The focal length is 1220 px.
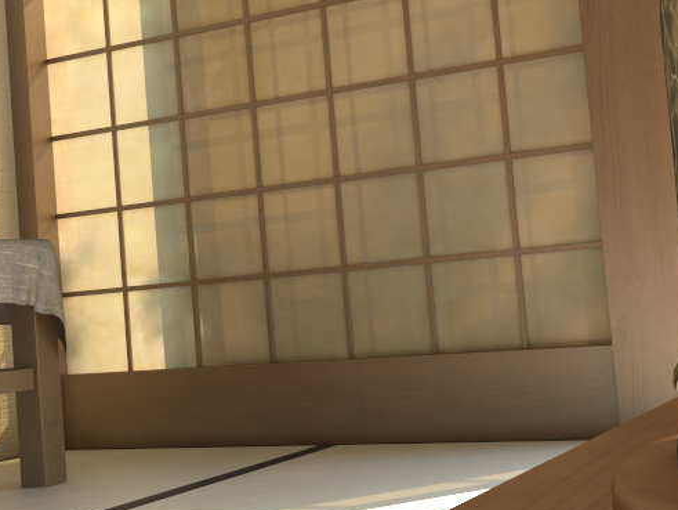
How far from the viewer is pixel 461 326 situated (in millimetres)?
3259

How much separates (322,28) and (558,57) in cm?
70

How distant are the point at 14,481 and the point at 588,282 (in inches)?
60.1

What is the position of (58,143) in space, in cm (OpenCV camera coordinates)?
(-90, -36, 391)

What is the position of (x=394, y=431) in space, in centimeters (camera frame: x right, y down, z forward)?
(15, 47, 330)

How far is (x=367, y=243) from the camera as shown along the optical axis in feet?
11.1

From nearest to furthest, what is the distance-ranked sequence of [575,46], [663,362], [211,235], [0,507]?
[0,507] < [663,362] < [575,46] < [211,235]

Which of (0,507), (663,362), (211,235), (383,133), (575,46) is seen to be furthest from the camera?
(211,235)

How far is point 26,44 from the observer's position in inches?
152

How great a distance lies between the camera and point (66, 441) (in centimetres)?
383

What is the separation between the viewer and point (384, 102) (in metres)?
3.36

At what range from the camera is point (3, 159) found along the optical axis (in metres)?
3.82

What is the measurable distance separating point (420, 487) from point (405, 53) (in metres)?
1.33

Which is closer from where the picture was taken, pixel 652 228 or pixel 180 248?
pixel 652 228

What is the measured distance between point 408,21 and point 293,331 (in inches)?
36.6

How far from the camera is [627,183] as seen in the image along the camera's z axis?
295cm

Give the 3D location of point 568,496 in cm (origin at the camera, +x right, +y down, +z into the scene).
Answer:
(5, 6, 29)

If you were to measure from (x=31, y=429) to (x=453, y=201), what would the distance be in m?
1.23

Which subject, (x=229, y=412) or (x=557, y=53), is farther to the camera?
(x=229, y=412)

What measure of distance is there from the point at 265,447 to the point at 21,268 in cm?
88

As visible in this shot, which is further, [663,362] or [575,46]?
[575,46]

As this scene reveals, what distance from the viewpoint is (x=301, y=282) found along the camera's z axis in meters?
3.49

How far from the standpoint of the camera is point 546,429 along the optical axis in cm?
310
